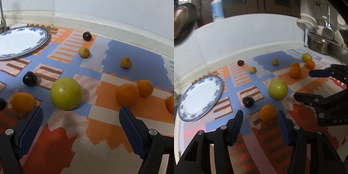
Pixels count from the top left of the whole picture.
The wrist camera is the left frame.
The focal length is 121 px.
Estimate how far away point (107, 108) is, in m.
0.188
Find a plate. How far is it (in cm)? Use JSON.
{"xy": [17, 45], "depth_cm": 31.4}
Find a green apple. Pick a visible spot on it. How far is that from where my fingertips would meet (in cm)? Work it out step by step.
Where the fingertips would meet: pixel (82, 107), depth ≈ 12.9 cm
Green apple: pixel (65, 93), depth ≈ 15.9 cm
Ahead = object depth - fingertip depth = 15.9 - 12.9 = 3.0 cm
Right of the fingertips ≈ -2.2 cm
Down from the fingertips ≈ -1.1 cm
Straight-line distance = sqrt(ahead^2 + right^2 + down^2) = sqrt(3.0^2 + (-2.2)^2 + (-1.1)^2) = 3.9 cm
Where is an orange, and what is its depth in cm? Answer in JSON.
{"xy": [23, 102], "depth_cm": 15.4}
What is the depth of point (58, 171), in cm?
10.9
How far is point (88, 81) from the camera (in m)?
0.230
